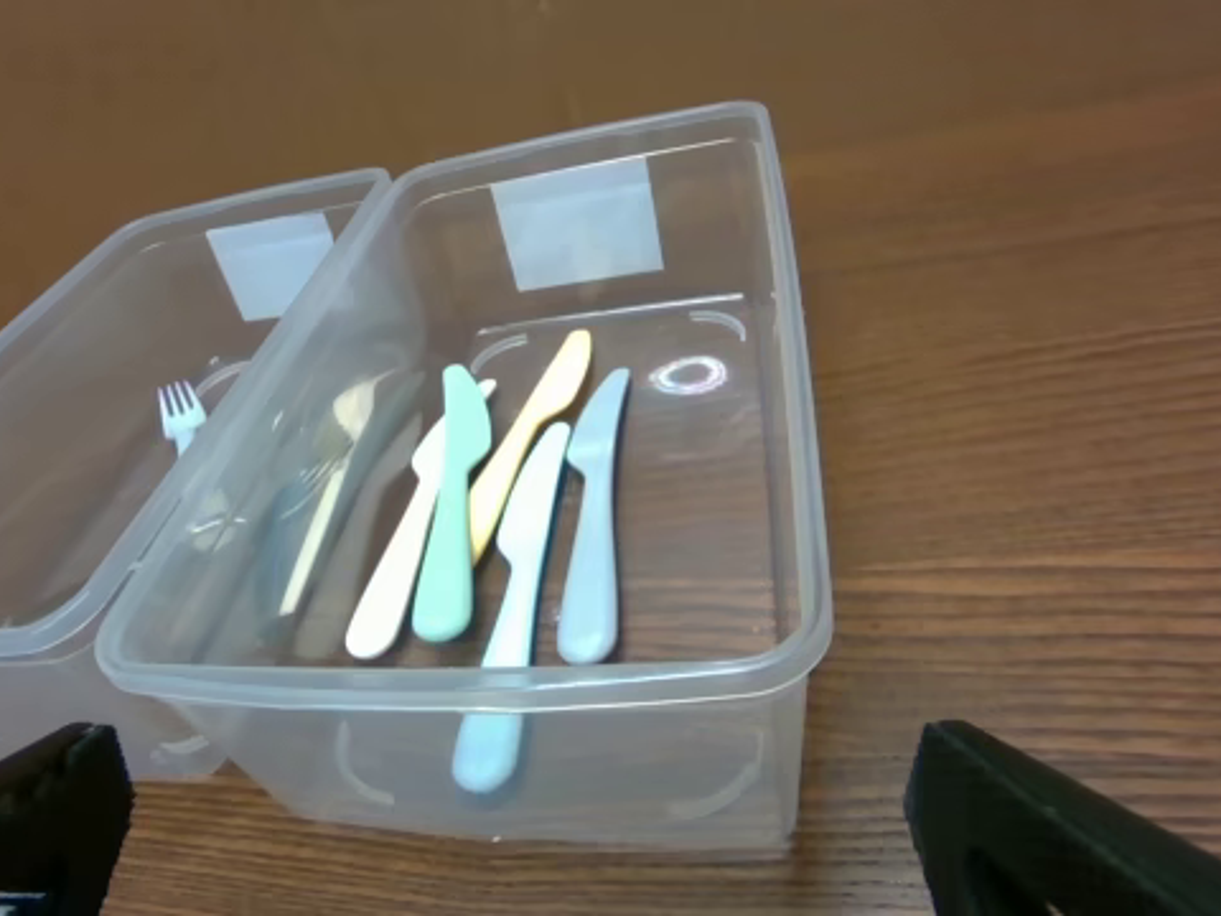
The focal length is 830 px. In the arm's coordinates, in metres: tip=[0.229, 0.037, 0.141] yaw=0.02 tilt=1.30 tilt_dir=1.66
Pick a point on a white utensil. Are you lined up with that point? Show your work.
White utensil: pixel (492, 728)
Spot straight below the gripper: below the picture
Gap right in the picture ≈ -0.024 m
Gap up in the picture ≈ 0.053 m
Picture right, in the arm's axes = (cos(yaw), sin(yaw)) = (cos(0.02), sin(0.02)) = (1.000, 0.020)
Picture up, in the arm's axes = (-sin(yaw), cos(yaw)) = (-0.020, 1.000)
Move = gap right × picture right + gap up × picture up = -0.024 × (1.000, 0.020) + 0.053 × (-0.020, 1.000) = (-0.025, 0.053) m
Target = tip + move = (0.229, 0.037) + (-0.025, 0.053) = (0.204, 0.090) m
Length of the move = √((-0.025)² + 0.053²) = 0.059 m
Lined up (within 0.02 m)? 0.059 ≥ 0.02, so no
